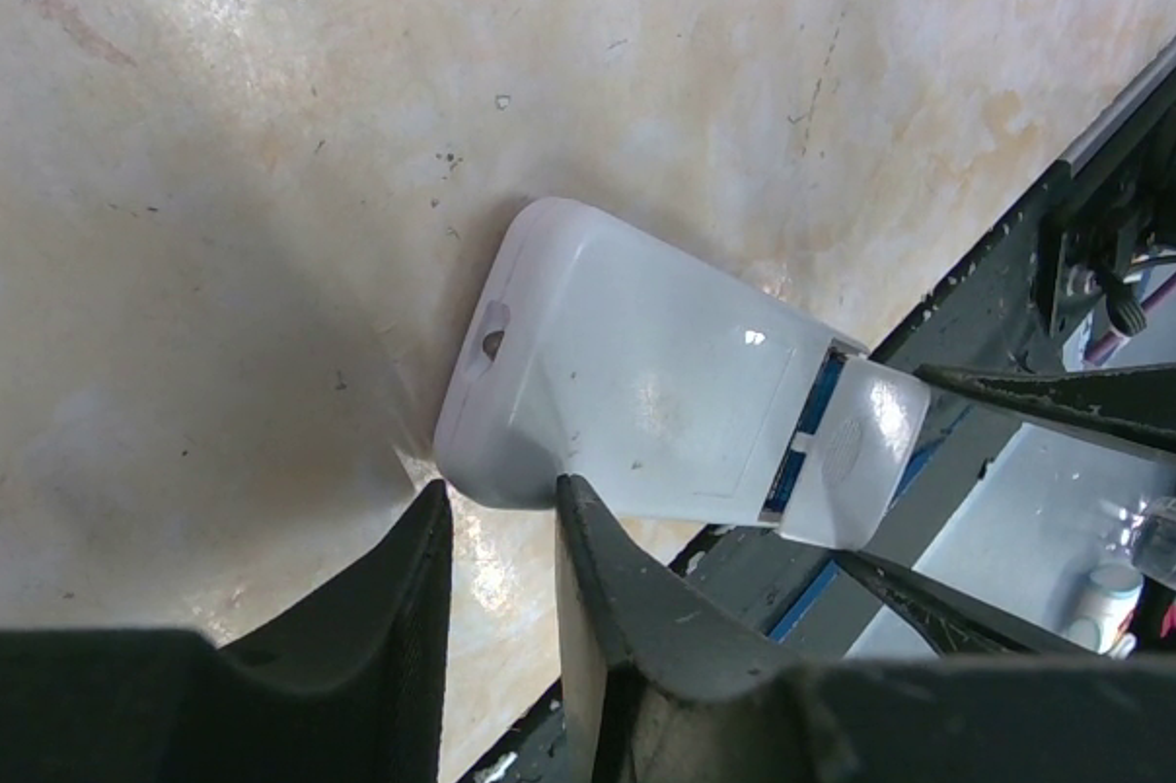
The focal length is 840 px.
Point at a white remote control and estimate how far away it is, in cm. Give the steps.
Position in the image: (643, 378)
Endpoints: (643, 518), (734, 279)
Apparent span = sqrt((734 - 643)^2 + (518 - 279)^2) = 256 px
Real span: about 5.2 cm
Distance = focal length * real span / apparent span = 840 * 5.2 / 256 = 17.1 cm
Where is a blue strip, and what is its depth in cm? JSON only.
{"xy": [818, 411], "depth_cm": 20.3}
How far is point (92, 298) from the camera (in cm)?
10.6
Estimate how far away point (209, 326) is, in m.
0.117
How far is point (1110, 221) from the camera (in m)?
0.330
